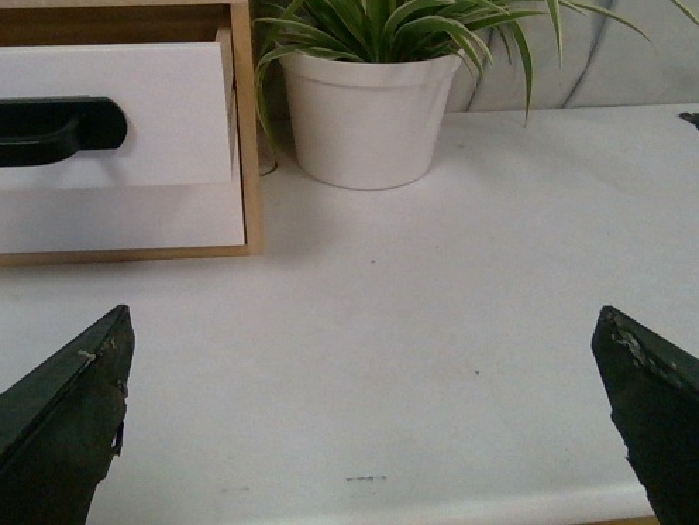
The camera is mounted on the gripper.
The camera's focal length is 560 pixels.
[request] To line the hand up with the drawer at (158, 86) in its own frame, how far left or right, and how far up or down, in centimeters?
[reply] left by 8.4 cm, down by 2.7 cm
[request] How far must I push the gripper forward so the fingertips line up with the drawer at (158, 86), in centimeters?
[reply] approximately 20.0 cm
